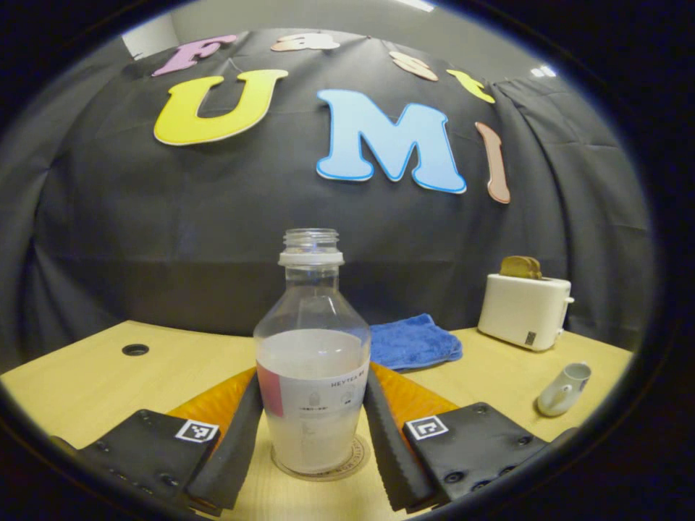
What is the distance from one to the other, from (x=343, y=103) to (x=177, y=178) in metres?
0.448

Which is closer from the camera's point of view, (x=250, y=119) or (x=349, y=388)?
(x=349, y=388)

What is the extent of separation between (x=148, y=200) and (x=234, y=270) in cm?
29.7

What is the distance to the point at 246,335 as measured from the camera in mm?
417

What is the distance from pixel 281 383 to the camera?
0.093m

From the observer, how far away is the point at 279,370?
0.093 metres

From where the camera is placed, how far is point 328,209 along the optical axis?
44.6cm

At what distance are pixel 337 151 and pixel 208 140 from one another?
29.4 centimetres

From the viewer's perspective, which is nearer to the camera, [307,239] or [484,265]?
[307,239]

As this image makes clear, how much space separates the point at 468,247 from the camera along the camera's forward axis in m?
0.514

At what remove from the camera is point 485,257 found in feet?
1.701

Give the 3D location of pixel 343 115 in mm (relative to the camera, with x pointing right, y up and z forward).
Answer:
(9, 389, 450)

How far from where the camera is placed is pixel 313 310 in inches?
4.18

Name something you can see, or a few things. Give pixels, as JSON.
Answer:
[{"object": "round coaster", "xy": [319, 474]}, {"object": "teapot", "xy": [562, 388]}, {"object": "clear water bottle", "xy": [311, 362]}]

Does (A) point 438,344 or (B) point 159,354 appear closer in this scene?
(B) point 159,354

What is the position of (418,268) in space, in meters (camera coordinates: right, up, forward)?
(0.157, -0.018, 0.491)

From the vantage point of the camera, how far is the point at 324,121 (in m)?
0.425

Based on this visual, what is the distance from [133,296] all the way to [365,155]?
66.4cm
